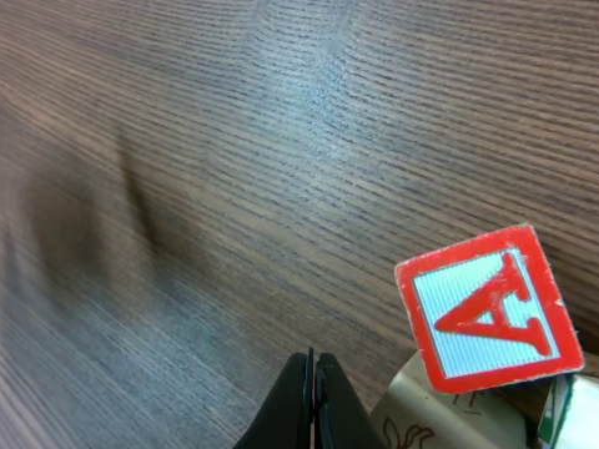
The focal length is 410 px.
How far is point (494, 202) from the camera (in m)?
0.110
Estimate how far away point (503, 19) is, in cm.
11.1
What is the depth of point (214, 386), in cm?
15.2
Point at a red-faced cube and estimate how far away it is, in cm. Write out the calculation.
Pixel: (496, 338)
Edge pixels: (416, 339), (558, 293)
Size in pixels = √((558 − 416)² + (339 − 293)²) = 149 px
Real size ≈ 2.9 cm
Depth = focal length × real size / size in pixels = 410 × 2.9 / 149 = 8.0 cm
